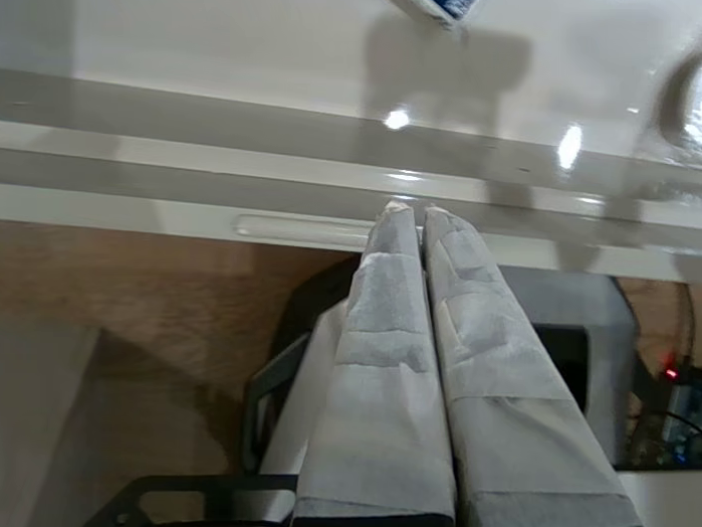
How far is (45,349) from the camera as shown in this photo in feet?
2.983

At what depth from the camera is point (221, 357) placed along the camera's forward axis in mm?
1021

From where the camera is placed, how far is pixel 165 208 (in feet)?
1.068

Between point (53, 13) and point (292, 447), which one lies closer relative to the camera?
point (53, 13)

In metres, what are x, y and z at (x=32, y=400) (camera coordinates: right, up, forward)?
(-0.394, -0.170, 0.809)

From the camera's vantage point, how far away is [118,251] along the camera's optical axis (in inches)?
37.44

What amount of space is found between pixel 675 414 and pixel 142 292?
0.950 metres

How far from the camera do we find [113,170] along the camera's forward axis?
0.348 meters

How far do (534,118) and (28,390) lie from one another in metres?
0.686

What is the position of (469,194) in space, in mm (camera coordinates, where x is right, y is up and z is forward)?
(74, 43, 410)

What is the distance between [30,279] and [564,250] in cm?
81.8

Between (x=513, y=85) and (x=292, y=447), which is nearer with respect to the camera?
(x=513, y=85)

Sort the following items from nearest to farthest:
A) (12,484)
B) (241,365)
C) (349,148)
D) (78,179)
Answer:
(78,179)
(349,148)
(12,484)
(241,365)

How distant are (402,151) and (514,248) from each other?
12.3cm

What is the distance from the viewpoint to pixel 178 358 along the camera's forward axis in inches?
39.78

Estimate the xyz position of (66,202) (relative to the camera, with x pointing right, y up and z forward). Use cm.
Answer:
(-13.6, 2.9, 31.4)

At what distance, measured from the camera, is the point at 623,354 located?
2.820 feet

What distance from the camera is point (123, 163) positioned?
36.4cm

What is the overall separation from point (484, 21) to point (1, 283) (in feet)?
2.534

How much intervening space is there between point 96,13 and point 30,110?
0.413 ft

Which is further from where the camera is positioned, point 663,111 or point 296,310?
point 296,310

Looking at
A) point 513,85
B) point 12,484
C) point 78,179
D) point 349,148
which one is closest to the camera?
point 78,179

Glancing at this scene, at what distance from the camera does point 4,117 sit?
1.190ft
